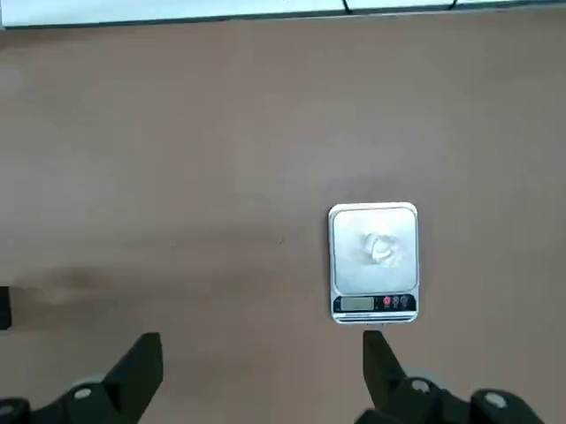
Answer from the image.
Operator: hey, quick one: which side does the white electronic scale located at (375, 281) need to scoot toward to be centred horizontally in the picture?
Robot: left
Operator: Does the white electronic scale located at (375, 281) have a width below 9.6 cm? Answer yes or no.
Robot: no
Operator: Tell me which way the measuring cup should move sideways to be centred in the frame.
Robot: left
